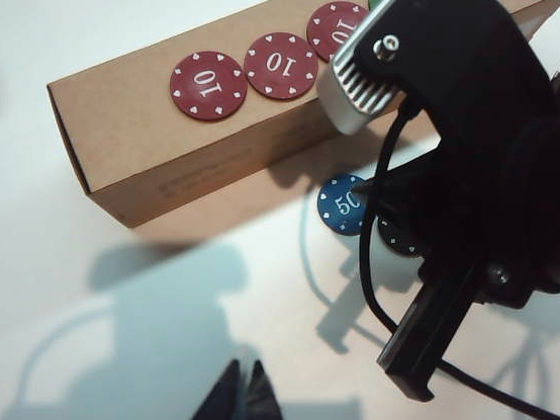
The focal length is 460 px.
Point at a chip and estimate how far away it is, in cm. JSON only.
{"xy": [209, 85], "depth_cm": 23.3}
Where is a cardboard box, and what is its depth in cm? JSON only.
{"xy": [144, 159], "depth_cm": 22.3}
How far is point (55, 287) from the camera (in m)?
0.269
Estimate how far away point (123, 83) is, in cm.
23.3
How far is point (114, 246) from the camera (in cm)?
27.7
